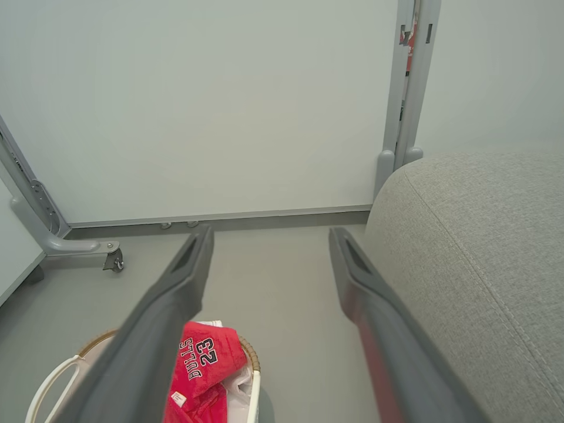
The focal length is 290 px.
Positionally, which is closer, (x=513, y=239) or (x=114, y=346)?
(x=114, y=346)

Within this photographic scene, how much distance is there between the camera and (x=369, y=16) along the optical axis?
57.2cm

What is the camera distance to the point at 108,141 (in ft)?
2.308

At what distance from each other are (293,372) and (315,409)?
0.070m

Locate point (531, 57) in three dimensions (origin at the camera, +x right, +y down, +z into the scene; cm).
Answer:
(51.9, -32.1, 61.0)

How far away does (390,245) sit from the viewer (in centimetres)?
41.4

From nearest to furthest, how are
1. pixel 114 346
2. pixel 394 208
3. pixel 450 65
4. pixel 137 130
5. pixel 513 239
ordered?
pixel 114 346 → pixel 513 239 → pixel 394 208 → pixel 450 65 → pixel 137 130

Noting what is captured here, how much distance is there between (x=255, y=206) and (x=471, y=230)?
0.574 metres

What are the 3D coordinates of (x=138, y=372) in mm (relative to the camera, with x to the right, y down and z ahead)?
(-30, 34, 59)

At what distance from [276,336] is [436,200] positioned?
0.399 meters

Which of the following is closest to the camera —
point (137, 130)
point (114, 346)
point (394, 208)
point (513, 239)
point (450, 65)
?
point (114, 346)

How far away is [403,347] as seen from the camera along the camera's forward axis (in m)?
0.066

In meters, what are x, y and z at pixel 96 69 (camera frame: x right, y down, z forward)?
(-0.415, -0.321, 0.607)

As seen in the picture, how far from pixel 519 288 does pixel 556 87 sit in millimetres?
650

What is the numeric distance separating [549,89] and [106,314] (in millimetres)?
1131

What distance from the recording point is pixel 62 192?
0.787 meters

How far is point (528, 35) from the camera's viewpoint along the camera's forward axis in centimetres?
58.7

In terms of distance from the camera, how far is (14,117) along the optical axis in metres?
0.662

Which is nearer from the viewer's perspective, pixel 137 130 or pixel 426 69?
pixel 426 69

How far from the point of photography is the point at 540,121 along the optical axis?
0.687 m

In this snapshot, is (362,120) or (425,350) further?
(362,120)

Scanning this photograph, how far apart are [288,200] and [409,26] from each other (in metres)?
0.472

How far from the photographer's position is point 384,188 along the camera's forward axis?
0.488 metres
